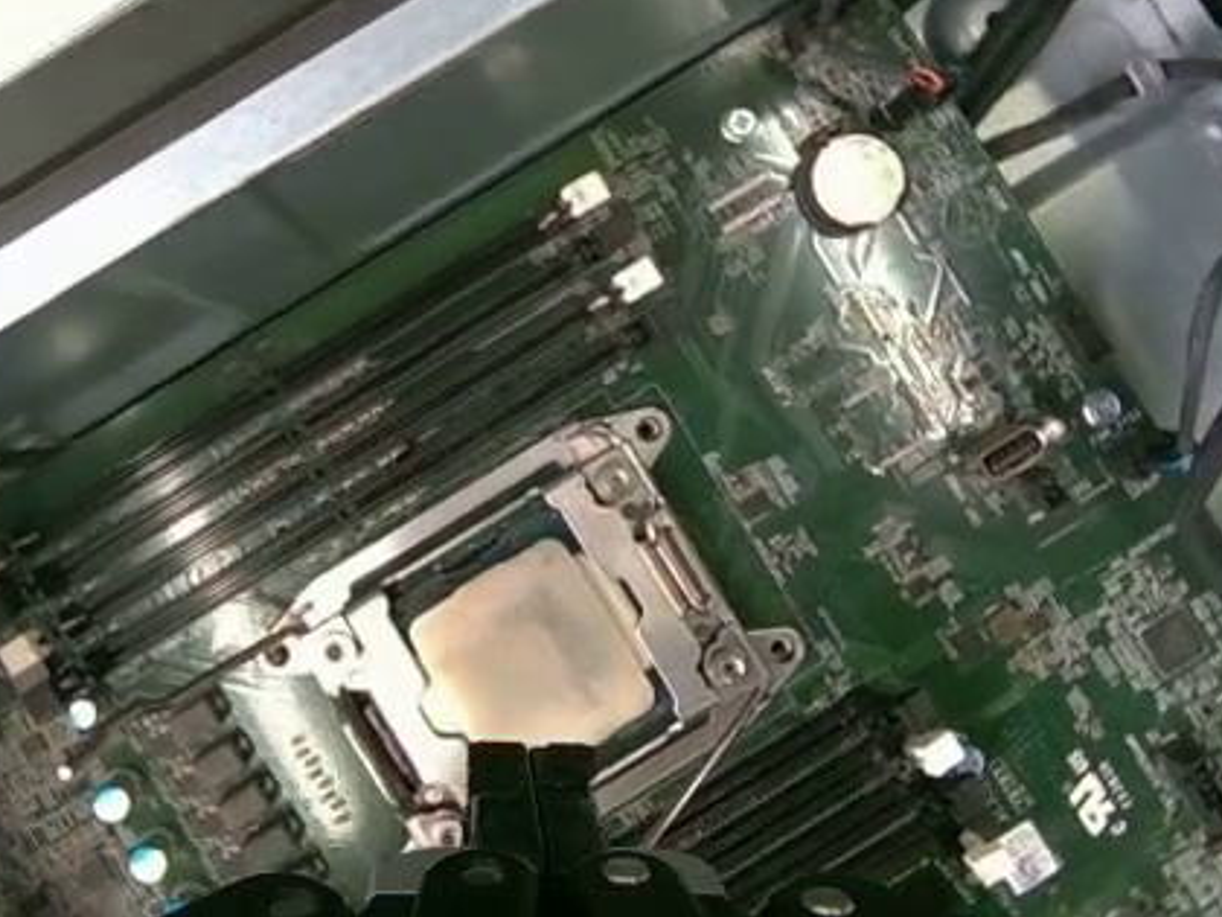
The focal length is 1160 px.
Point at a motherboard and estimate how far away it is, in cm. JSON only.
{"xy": [731, 461], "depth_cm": 25.1}
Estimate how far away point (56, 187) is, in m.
0.104
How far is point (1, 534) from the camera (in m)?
0.247
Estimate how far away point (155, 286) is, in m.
0.177
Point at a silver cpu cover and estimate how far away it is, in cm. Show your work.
Pixel: (542, 606)
Edge pixels: (362, 753), (695, 555)
Size in pixels = √((695 - 362)² + (753 - 555)²) = 387 px
Actual size ≈ 8.2 cm
Distance = focal length × actual size / size in pixels = 1160 × 8.2 / 387 = 24.6 cm
